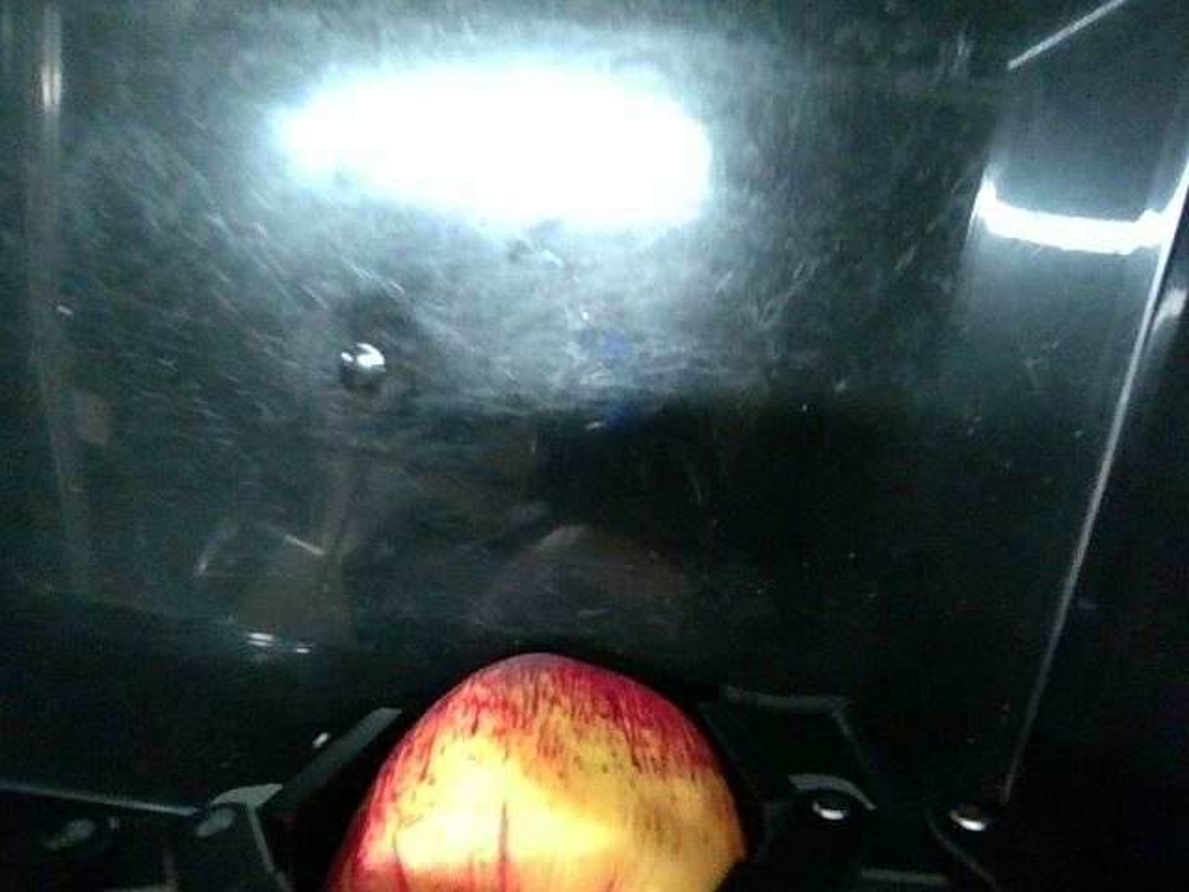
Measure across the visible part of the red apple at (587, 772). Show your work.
Actual span ≈ 5.8 cm
Endpoints: (379, 772), (721, 772)
Apparent span = 721 − 379 = 342 px
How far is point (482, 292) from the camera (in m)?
0.14
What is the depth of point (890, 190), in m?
0.13
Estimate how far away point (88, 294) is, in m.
0.14
